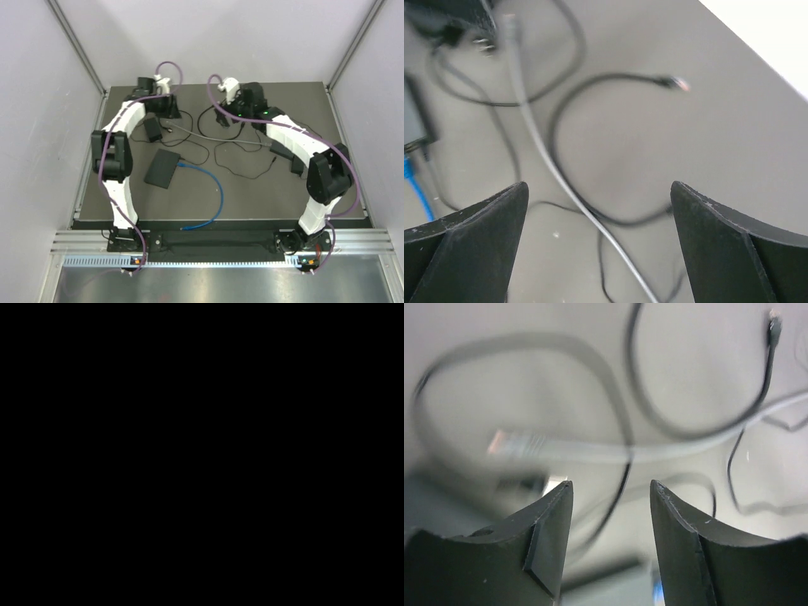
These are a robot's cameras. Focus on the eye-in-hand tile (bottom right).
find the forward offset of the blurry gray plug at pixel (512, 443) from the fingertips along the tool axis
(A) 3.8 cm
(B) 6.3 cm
B
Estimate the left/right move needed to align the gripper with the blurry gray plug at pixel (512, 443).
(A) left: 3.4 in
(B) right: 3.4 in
A
